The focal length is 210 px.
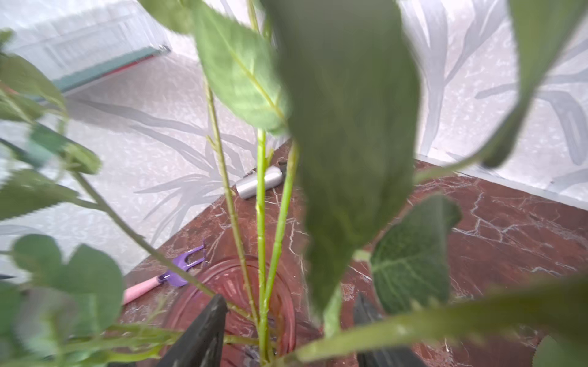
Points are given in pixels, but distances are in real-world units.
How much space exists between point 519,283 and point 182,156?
0.662 metres

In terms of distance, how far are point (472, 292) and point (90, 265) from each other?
41.4 cm

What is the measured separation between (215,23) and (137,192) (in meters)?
0.528

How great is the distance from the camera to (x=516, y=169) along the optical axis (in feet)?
1.249

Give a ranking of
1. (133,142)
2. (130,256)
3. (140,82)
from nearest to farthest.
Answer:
(140,82) → (133,142) → (130,256)

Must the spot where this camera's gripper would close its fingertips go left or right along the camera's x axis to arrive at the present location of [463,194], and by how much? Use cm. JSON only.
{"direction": "right", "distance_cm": 33.0}

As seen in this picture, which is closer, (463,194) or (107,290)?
(107,290)

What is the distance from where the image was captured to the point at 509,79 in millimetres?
322

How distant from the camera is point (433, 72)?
38.8 cm

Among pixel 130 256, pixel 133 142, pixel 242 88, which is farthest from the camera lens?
pixel 130 256

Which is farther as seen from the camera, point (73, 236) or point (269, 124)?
point (73, 236)

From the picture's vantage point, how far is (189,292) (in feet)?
0.520

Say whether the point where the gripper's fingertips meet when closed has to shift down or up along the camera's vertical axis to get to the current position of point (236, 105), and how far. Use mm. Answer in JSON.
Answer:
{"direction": "up", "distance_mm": 87}

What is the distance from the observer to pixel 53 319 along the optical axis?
3.54 inches

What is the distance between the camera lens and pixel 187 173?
0.553 m

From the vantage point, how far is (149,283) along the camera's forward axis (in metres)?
0.420

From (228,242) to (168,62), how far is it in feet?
1.261

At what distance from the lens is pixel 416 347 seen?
0.863 feet

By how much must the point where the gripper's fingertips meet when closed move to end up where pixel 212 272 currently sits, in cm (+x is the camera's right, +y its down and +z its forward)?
(-5.8, 1.5, 7.1)

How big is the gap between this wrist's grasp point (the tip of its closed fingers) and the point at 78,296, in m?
0.104

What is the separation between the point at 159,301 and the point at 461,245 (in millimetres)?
547

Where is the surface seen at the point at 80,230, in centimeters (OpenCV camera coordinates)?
(-44.5, 9.1, 44.7)

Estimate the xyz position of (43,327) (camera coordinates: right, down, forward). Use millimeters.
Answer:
(-104, 57, 89)

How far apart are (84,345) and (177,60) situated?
0.501m

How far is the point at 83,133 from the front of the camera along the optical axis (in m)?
0.396

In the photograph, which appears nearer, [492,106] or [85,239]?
[492,106]

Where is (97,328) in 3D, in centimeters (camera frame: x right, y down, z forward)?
(-9.8, 7.0, 10.7)
